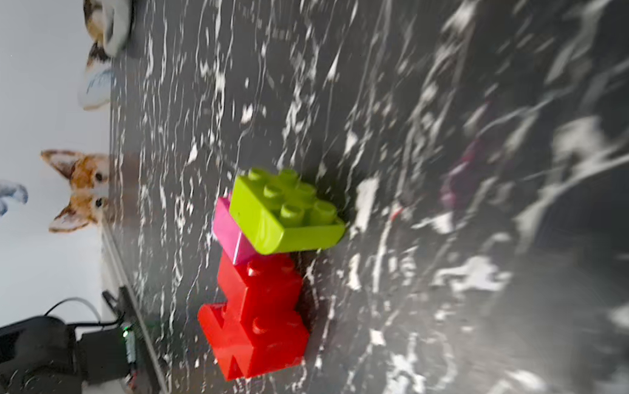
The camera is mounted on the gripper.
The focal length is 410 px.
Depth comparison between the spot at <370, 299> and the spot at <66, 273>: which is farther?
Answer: In this photo, of the spot at <370, 299> and the spot at <66, 273>, the more distant one is the spot at <66, 273>.
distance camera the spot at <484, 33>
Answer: Along the camera's viewing axis, the spot at <484, 33> is 12.6 cm out.
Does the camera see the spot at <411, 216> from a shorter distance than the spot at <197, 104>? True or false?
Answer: true
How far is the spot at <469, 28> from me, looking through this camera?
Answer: The range from the camera to the spot at <469, 28> is 13.0 cm.
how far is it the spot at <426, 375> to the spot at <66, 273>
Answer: distance from the spot at <426, 375> to the spot at <66, 273> is roughly 78.5 cm
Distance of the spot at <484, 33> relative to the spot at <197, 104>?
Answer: The vector from the spot at <197, 104> to the spot at <484, 33> has a length of 24.0 cm.
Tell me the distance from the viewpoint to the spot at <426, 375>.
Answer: Relative to the camera, the spot at <426, 375> sits at a depth of 14.0 cm.
